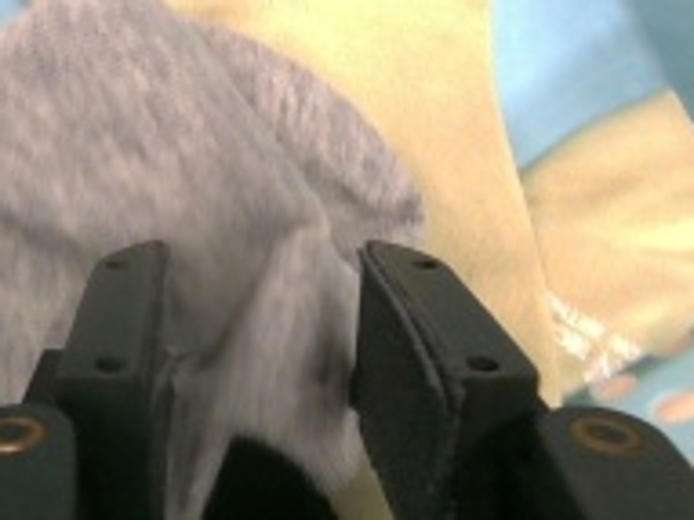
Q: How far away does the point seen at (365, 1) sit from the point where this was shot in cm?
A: 16.1 cm
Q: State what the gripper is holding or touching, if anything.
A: The gripper's fingers are around a bunched part of the grey fabric and appear to be touching it.
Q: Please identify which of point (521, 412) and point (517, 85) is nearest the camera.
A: point (521, 412)
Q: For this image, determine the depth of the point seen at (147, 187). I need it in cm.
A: 9.7 cm
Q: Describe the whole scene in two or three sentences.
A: A black two-fingered gripper reaches in from the bottom of the view over a heathered grey piece of fabric. Yellow fabric with a small patch of white markings lies beside and beneath it, and light blue areas show around the edges. The picture is somewhat blurry.
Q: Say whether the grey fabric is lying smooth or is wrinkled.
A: Wrinkled and bunched
